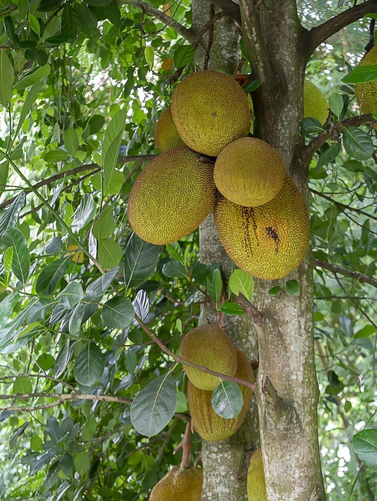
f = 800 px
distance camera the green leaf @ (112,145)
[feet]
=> 6 ft.
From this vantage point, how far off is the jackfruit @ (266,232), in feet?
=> 6 ft.
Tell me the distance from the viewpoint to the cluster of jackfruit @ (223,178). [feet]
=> 6 ft.
